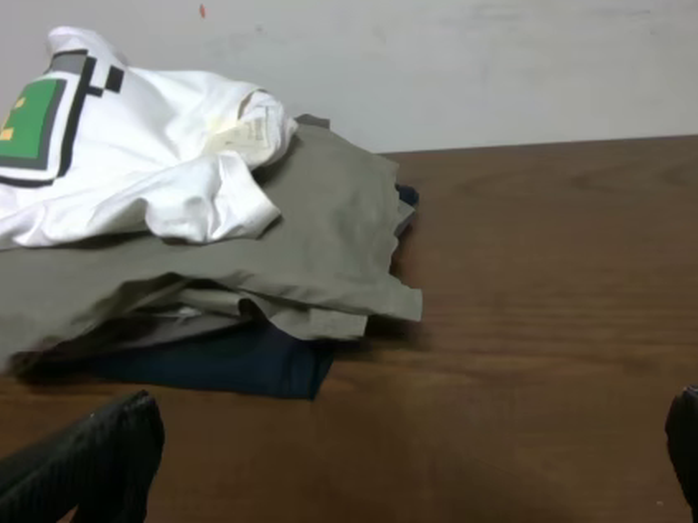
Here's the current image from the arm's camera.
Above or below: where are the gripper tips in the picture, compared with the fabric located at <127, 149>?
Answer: Below
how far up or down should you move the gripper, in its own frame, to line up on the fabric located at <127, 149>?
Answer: Down 3.8 cm
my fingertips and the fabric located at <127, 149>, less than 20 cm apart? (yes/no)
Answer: No
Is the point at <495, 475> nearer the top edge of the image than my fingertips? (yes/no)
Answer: No
